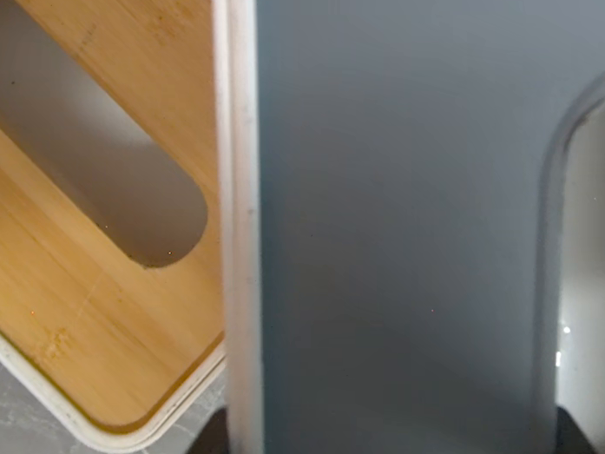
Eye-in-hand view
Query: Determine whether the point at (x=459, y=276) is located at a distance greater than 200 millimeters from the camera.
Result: no
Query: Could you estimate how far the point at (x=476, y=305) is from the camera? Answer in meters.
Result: 0.080 meters
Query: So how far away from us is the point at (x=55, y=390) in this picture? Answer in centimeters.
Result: 20.8 centimeters
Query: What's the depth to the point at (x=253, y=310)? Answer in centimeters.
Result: 8.4 centimeters
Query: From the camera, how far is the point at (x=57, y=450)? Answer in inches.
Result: 10.8 inches
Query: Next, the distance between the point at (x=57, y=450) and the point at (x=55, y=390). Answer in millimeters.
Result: 78 millimeters
